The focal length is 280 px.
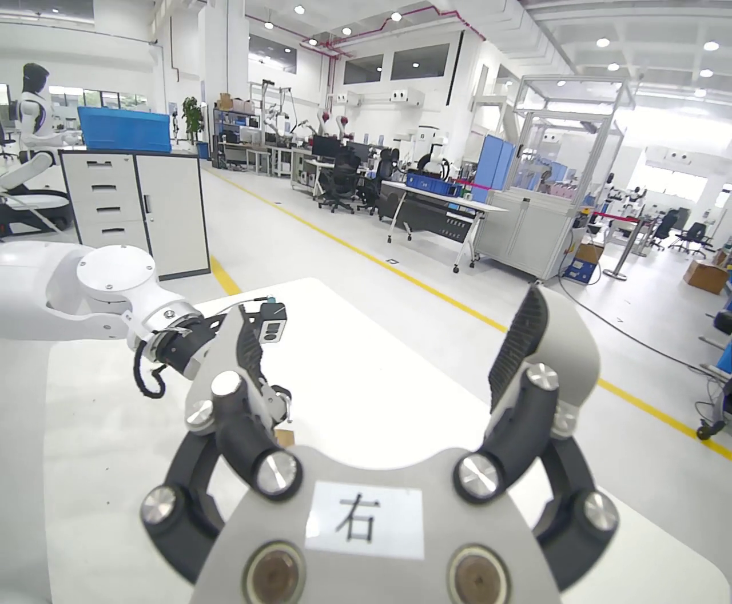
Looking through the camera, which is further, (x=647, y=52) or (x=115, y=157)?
(x=647, y=52)

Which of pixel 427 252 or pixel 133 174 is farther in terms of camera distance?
pixel 427 252

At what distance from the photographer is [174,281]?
215.1 cm

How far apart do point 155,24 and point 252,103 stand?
2432 millimetres

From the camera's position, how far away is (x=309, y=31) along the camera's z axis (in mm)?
6062

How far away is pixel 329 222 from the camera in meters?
4.181

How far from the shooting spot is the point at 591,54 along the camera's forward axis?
503.5cm

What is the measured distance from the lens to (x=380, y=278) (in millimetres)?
2708

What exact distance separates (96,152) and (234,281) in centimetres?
123.6

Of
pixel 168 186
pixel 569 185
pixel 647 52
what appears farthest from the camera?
pixel 647 52

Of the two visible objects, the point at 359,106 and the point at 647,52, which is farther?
the point at 359,106

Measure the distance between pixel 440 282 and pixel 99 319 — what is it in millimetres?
2714

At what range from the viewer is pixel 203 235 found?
7.256ft

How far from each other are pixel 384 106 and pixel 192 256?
6310mm

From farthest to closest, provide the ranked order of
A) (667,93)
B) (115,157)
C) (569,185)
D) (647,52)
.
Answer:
(667,93)
(647,52)
(569,185)
(115,157)

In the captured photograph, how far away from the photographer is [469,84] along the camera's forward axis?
5.707 meters

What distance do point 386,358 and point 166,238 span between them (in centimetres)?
225.0

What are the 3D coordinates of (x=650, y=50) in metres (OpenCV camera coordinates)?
(4.874, -4.174, 4.279)

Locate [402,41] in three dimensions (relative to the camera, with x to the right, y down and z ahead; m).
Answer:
(0.672, -5.684, 6.122)

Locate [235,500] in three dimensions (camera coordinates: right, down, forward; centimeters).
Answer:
(-17.0, 26.4, 31.5)

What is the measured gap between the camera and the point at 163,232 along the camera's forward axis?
6.583 ft

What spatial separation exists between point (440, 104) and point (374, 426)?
7.354 m

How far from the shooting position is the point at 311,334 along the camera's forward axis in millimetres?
613
